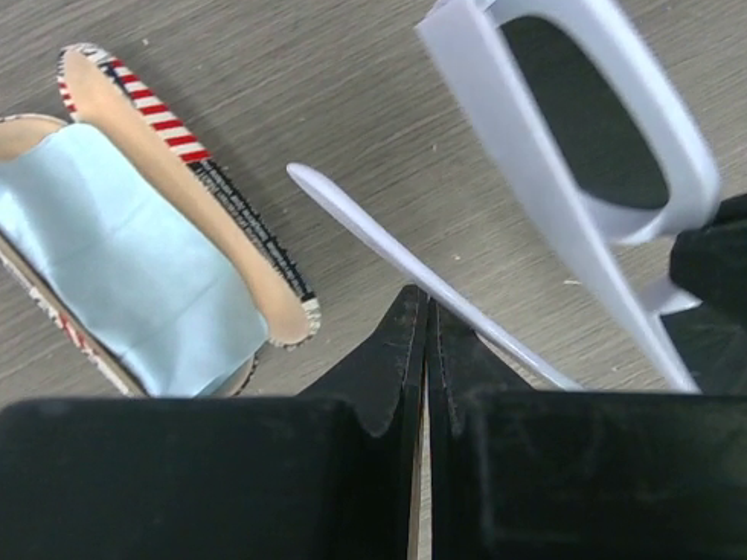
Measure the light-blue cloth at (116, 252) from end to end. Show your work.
True span ≈ 13.4 cm
Edges: (22, 156), (232, 371)
Span in pixels = √((232 − 22)² + (371 − 156)²) = 301 px
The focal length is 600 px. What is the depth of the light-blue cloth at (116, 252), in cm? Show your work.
Depth = focal length × true span / span in pixels = 600 × 13.4 / 301 = 26.7 cm
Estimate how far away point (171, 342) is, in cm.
26.3
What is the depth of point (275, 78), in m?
0.288
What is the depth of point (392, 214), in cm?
29.7
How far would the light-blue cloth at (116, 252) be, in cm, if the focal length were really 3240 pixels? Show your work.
Depth = focal length × true span / span in pixels = 3240 × 13.4 / 301 = 144.2 cm
